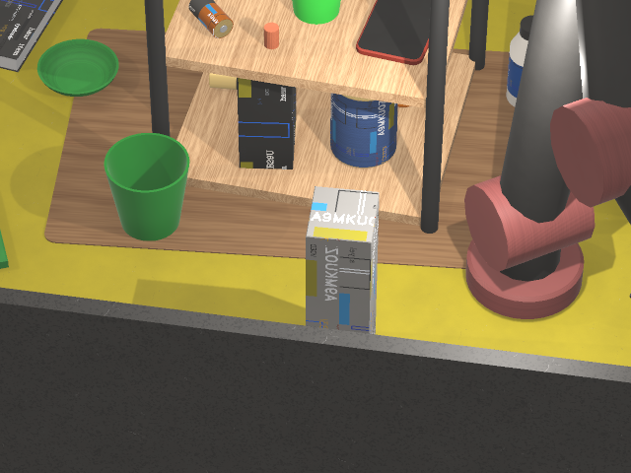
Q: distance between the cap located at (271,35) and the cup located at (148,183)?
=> roughly 0.23 m
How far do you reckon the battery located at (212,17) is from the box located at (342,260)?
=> roughly 0.35 m
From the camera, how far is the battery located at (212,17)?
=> roughly 2.81 m
